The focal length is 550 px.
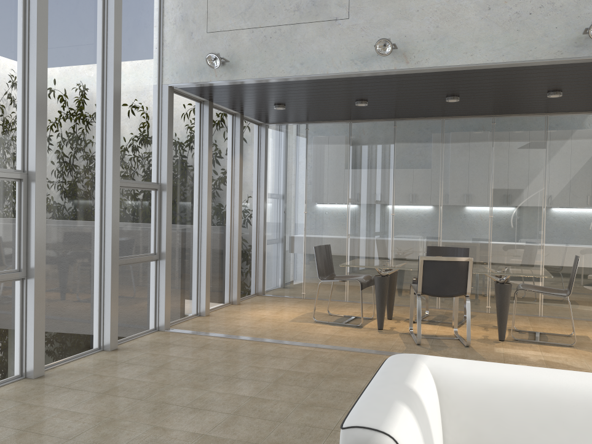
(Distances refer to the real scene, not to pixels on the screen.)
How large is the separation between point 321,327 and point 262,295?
7.71ft

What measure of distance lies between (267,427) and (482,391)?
161 cm

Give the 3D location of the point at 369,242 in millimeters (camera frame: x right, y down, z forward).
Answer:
(1074, 298, 8001)

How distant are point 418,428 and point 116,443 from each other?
6.64 ft

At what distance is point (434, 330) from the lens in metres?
6.33

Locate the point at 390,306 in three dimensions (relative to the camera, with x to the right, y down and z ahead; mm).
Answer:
(1189, 1065, 6847)

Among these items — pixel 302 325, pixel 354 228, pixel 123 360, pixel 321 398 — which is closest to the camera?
pixel 321 398

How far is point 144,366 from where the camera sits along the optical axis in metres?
4.64

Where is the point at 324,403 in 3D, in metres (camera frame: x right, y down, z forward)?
(0.20, 1.28, 3.86)

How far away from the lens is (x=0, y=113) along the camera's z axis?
159 inches

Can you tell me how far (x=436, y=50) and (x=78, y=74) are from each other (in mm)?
3215

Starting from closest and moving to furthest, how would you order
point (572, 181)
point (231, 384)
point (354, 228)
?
point (231, 384) → point (572, 181) → point (354, 228)

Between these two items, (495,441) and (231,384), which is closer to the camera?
(495,441)

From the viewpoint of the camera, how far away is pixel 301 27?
17.7ft

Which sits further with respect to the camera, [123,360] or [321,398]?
[123,360]

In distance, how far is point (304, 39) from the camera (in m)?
5.40

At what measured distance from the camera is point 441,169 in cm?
767

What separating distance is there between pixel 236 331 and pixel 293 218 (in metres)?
2.74

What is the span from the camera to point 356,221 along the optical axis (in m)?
8.08

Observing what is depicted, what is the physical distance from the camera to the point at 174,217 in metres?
6.32

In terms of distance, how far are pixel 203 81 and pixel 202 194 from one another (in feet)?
5.13

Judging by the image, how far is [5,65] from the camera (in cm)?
407
